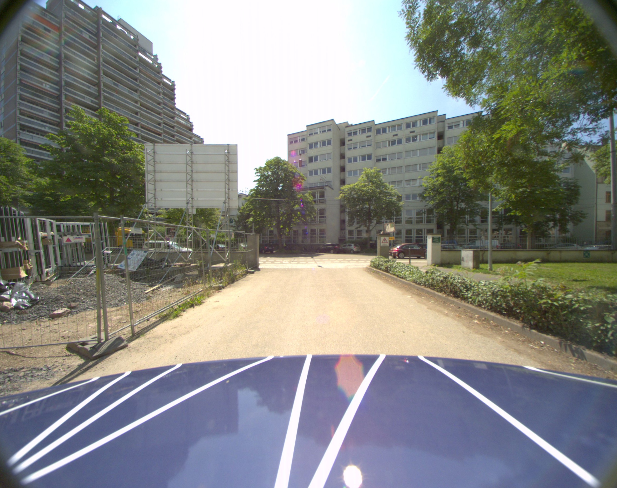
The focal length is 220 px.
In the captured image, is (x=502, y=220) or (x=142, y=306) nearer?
(x=142, y=306)

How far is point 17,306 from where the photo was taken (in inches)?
180

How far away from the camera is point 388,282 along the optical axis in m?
8.50

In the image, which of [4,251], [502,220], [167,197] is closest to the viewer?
[4,251]

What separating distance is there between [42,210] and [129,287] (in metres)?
37.2

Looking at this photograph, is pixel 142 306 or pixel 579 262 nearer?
pixel 142 306

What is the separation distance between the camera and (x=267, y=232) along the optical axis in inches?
1779

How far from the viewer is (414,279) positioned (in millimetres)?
7304

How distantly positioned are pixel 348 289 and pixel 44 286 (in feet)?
36.8

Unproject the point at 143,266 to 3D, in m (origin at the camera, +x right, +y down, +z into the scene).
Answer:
(-7.16, 0.87, 9.36)

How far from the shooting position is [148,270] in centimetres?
942

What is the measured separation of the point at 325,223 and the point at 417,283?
33.4 meters

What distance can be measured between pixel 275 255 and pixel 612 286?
84.4ft

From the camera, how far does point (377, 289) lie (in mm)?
7323

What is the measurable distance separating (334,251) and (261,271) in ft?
66.9

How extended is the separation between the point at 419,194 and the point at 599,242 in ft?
82.8

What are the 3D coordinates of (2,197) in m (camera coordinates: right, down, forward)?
(-23.50, -3.71, 16.57)

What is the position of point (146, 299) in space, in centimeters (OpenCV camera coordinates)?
(-509, 164, 674)

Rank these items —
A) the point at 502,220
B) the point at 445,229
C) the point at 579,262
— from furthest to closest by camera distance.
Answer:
the point at 445,229, the point at 502,220, the point at 579,262

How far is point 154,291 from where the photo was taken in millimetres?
7342

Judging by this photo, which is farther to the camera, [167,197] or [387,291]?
[167,197]

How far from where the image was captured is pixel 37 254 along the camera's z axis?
7.62 metres

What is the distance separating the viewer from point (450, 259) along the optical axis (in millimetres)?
12519
